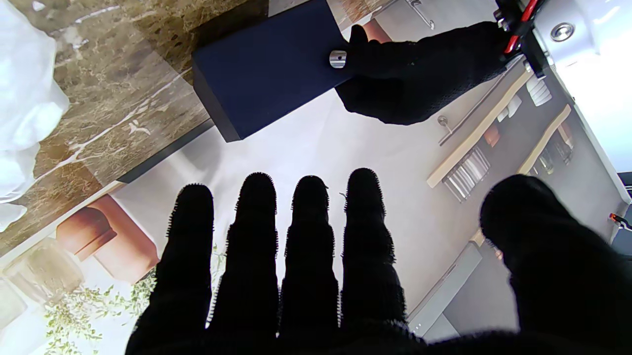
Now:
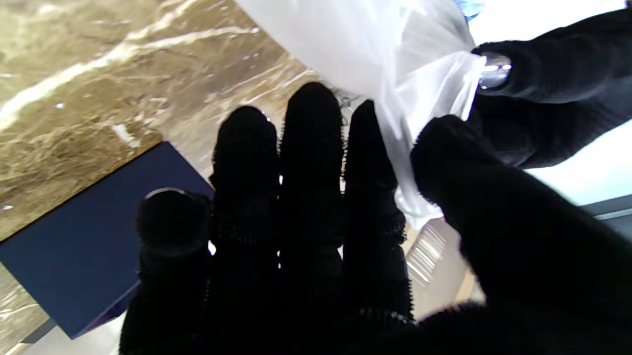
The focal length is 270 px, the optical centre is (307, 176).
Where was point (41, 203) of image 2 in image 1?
out of view
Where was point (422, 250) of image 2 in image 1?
[464, 170]
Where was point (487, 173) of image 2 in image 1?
on the gripper
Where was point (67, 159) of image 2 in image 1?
out of view
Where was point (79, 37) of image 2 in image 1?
out of view
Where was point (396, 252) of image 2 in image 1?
on the gripper
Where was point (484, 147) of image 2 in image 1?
on the gripper
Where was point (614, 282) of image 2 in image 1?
on the gripper
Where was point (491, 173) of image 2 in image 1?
on the gripper
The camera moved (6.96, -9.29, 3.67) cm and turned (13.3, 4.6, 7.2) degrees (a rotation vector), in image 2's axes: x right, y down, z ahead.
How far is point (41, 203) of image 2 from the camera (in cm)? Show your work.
Match in image 1: out of view, so can't triangulate
Estimated depth ≈ 16.6 cm
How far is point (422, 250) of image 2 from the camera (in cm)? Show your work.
Match in image 1: (464, 170)
Lens distortion: small
Corrected for the turn = (464, 170) rotated by (-13.3, -4.6, -7.2) degrees = (440, 214)
Parallax in y = 214 − 250 = -36 px
Pixels from centre = 214 − 176 = 38 px
Depth = (focal length × move down − pixels from centre × move ahead) ÷ parallax = (270 × (-9.29) − 38 × 3.67) ÷ (-36) = (-2508.3 − 139.46) ÷ (-36) = -2647.76 ÷ (-36) = 73.5 cm
